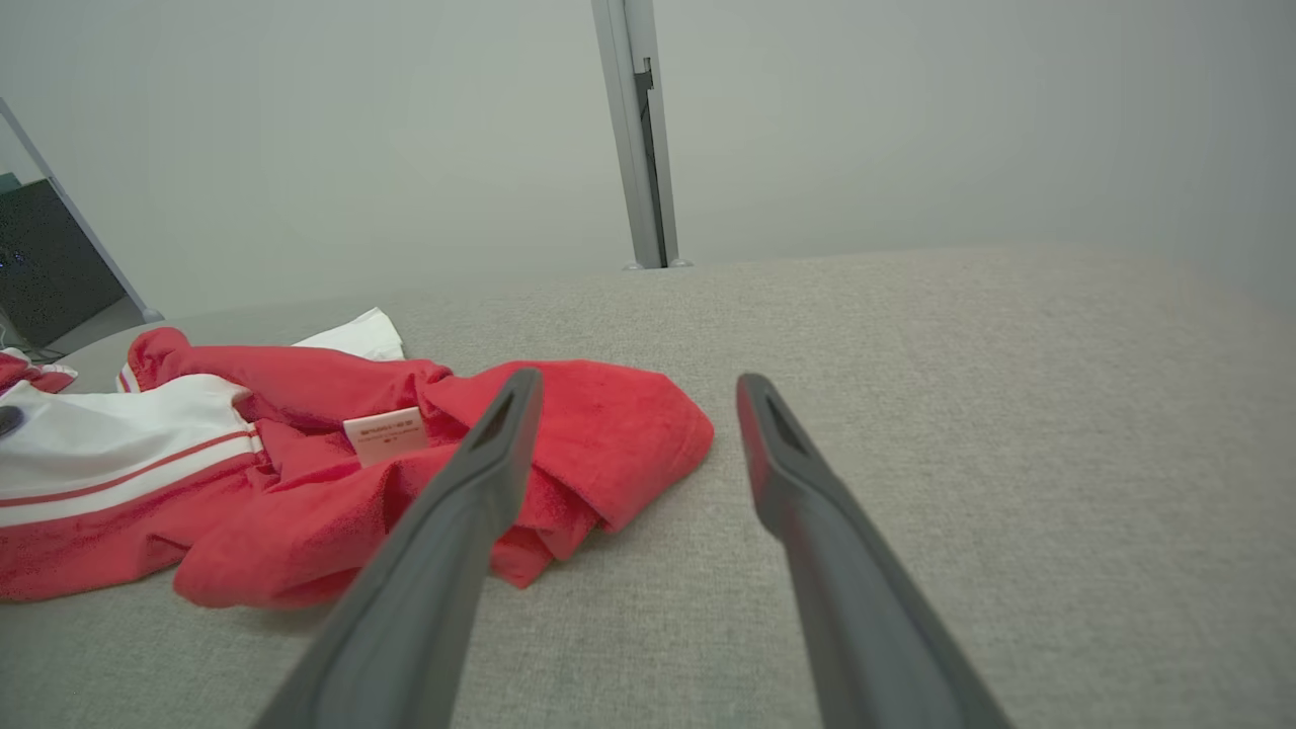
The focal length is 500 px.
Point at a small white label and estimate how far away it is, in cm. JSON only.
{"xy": [389, 433], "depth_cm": 17.9}
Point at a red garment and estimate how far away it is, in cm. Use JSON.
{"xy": [271, 522], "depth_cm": 15.5}
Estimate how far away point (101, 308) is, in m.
1.718
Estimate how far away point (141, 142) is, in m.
0.720
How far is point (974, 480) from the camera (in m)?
0.193
